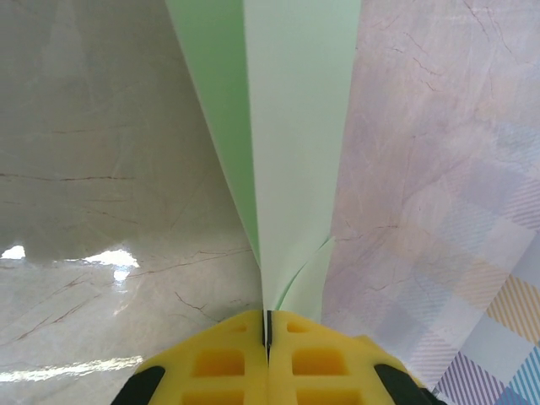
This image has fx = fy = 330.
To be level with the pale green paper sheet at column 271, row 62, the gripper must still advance 0.039 m.
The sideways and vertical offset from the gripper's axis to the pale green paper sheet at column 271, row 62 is 0.001 m right and 0.067 m up.
